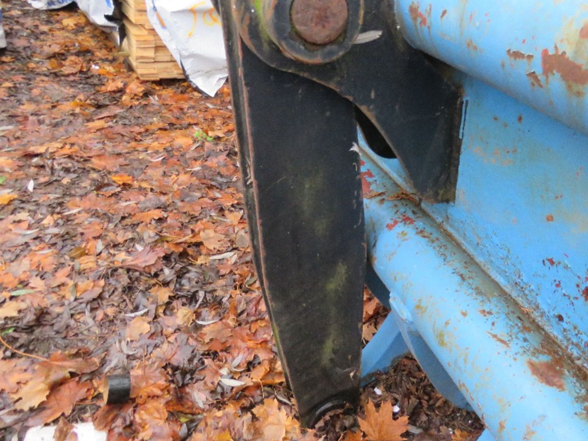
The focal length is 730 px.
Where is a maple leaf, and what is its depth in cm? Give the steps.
Location: (49, 378)
Edges: (15, 402), (93, 359)
Apparent size = √((93 - 15)² + (402 - 359)²) = 89 px
Actual size ≈ 13.0 cm
Depth = focal length · actual size / apparent size = 730 · 13.0 / 89 = 106.6 cm
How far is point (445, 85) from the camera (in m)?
0.638
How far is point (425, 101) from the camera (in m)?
0.633
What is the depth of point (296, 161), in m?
0.632
